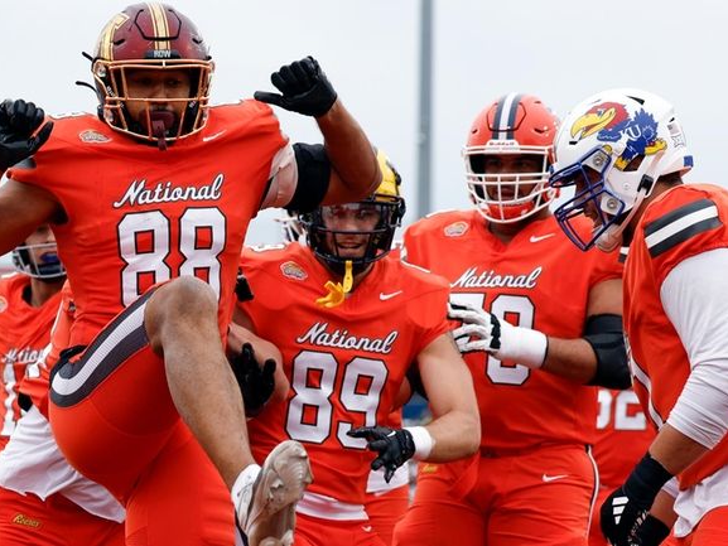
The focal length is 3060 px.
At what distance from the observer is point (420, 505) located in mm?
12526

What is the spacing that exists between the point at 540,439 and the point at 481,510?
37cm

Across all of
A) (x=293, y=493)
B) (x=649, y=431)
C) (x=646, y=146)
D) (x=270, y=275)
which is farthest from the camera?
(x=649, y=431)

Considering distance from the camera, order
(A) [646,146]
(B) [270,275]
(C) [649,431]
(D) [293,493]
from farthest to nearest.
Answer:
(C) [649,431]
(B) [270,275]
(A) [646,146]
(D) [293,493]

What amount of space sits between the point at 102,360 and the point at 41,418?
105 inches

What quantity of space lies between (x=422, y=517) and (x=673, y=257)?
3.80 meters

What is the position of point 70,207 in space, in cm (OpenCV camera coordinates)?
(-95, -21, 988)

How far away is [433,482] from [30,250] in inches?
86.1

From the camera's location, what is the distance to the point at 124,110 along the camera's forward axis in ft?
33.3

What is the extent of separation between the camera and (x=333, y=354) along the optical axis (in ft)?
37.0

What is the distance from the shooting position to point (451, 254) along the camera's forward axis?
13.0 metres

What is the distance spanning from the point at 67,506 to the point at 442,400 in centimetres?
184

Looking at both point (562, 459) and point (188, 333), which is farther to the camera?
point (562, 459)

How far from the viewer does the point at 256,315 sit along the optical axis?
11357 mm

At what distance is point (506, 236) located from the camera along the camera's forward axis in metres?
13.0

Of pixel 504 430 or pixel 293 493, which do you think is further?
pixel 504 430

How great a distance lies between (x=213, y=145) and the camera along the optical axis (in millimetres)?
10184

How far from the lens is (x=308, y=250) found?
1187cm

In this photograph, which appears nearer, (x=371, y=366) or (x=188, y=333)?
(x=188, y=333)

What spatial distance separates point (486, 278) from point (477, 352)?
38cm

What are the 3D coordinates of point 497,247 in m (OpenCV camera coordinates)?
(0.56, -0.11, 12.84)

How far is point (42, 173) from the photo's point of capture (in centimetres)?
981

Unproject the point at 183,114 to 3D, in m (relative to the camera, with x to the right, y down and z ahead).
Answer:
(-0.60, -0.53, 10.11)
